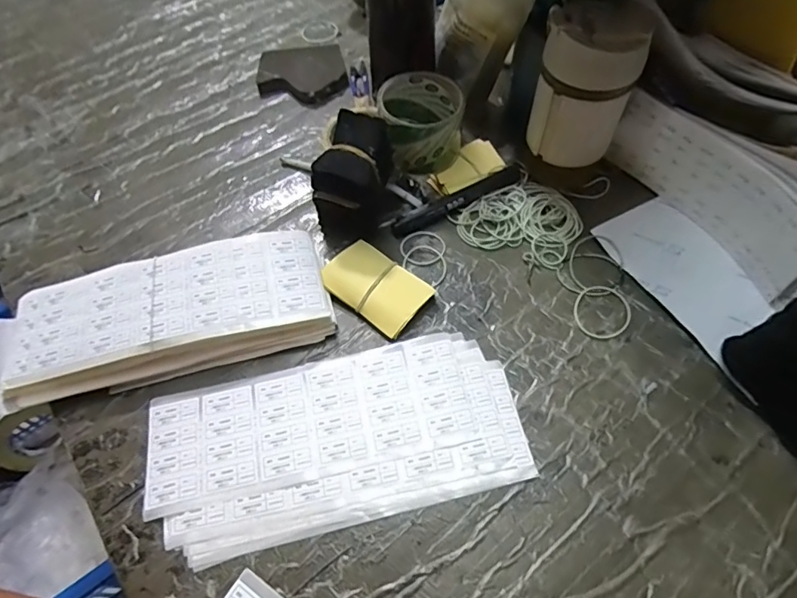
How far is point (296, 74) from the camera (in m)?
0.61
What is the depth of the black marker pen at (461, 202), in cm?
50.3
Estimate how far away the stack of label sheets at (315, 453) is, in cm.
39.1
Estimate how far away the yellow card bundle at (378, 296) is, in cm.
45.4
